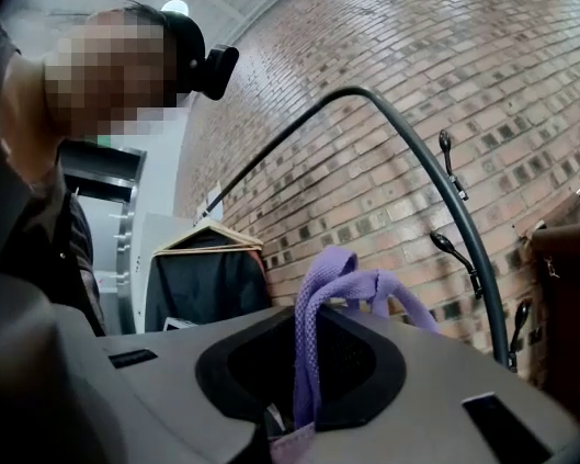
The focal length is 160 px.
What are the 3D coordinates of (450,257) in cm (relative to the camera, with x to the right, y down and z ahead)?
(40.6, 7.6, 31.6)

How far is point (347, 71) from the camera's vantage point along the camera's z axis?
0.516 meters

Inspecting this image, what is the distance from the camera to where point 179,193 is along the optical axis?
199.4 centimetres

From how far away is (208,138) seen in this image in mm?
1482

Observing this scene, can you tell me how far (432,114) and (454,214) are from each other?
0.420m

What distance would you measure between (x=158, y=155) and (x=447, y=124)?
3413 millimetres

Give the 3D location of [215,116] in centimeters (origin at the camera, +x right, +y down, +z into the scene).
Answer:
(-83.5, -121.3, 148.4)

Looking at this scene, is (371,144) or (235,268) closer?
(371,144)

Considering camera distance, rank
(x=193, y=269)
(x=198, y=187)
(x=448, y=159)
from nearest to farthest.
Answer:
(x=448, y=159), (x=193, y=269), (x=198, y=187)

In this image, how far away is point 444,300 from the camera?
31.7 cm

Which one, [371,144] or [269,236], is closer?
[371,144]

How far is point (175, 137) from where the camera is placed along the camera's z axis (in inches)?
95.74

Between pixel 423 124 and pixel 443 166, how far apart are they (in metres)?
0.152

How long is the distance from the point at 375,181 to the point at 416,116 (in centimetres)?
25.9

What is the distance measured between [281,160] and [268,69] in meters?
0.945

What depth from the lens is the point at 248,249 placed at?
755 mm

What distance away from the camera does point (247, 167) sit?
0.539 metres

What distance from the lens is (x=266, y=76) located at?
3.069 feet

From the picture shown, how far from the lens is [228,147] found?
1129 mm

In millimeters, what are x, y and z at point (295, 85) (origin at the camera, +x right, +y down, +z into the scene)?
(12, -812, 719)

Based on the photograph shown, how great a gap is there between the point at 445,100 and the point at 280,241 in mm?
802

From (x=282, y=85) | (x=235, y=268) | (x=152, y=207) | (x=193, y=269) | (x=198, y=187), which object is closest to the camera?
(x=193, y=269)

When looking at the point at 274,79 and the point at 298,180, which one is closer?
the point at 298,180
